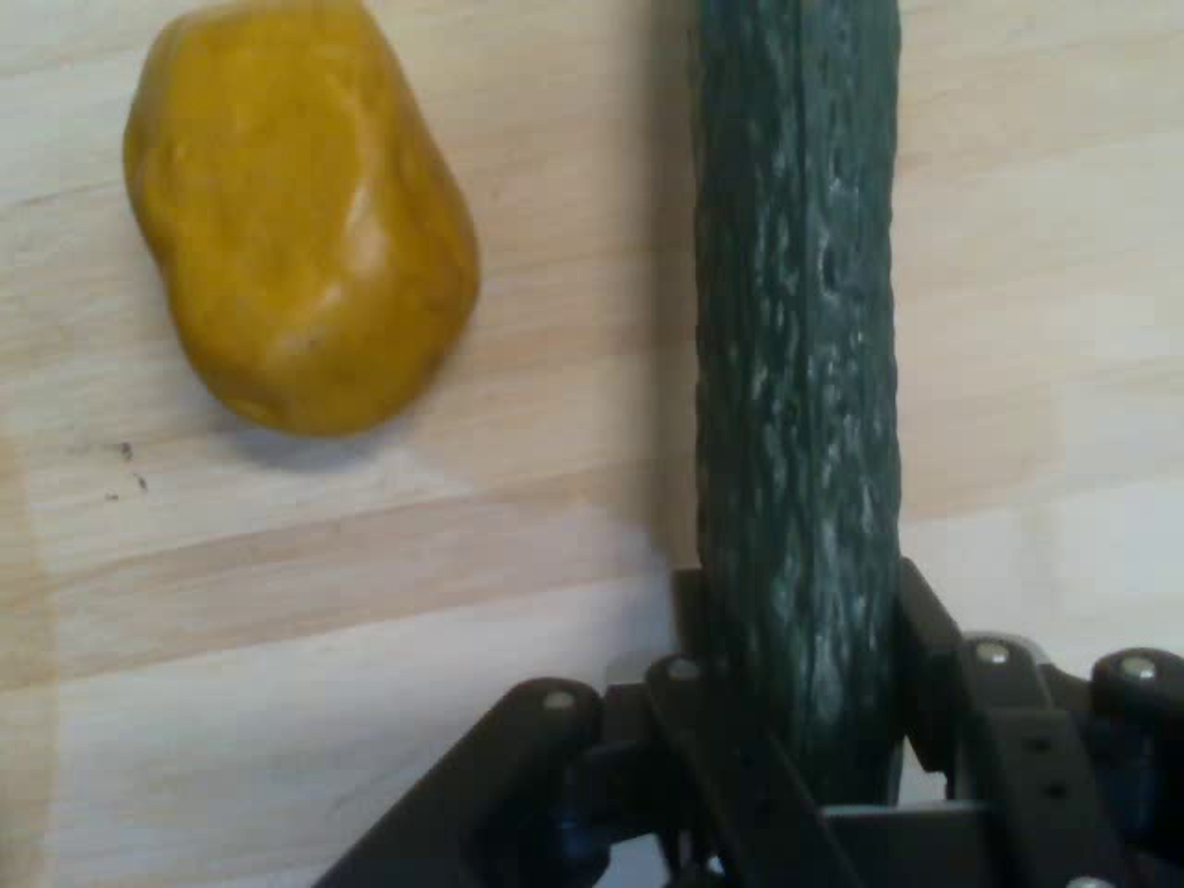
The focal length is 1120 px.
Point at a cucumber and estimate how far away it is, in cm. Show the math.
Position in the image: (796, 74)
Edges: (698, 401), (894, 401)
Size in the image = 894 − 698 = 196 px
True size ≈ 2.9 cm
Depth = focal length × true size ÷ size in the image = 1120 × 2.9 ÷ 196 = 16.6 cm
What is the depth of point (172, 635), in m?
0.237
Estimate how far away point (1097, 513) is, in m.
0.226
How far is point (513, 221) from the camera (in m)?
0.238
